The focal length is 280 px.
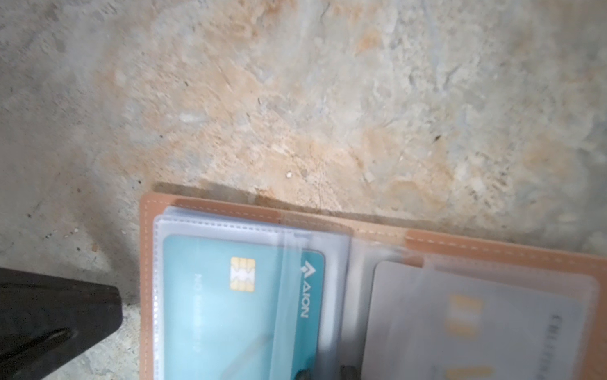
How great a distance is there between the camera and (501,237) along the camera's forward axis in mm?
80

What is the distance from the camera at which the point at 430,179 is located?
0.287ft

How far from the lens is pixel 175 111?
4.71 inches

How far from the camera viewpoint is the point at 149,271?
0.409 feet

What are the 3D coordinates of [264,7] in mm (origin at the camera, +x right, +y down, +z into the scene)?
(-13, -59, 107)

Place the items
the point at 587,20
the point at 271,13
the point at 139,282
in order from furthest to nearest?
the point at 139,282 → the point at 271,13 → the point at 587,20

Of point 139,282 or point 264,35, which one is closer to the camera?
point 264,35

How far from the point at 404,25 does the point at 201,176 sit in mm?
89

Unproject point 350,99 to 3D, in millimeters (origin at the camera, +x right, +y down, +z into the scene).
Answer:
(16, -28, 96)

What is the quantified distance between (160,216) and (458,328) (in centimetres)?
11.9

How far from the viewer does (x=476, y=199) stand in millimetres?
83

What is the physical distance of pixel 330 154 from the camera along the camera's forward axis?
3.89 inches

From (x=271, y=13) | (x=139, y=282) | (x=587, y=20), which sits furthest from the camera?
(x=139, y=282)

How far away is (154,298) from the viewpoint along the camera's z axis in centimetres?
11.8

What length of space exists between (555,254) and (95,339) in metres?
0.178

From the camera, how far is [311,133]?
10.1 cm

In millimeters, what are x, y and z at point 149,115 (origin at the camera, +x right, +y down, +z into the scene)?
(-63, -28, 124)

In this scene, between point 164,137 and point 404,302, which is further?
point 164,137

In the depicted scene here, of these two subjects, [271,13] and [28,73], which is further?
[28,73]

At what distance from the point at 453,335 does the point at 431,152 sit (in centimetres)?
5.7

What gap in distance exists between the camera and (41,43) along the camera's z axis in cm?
14.3

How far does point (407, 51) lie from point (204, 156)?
8.2 cm

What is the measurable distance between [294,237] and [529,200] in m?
0.076
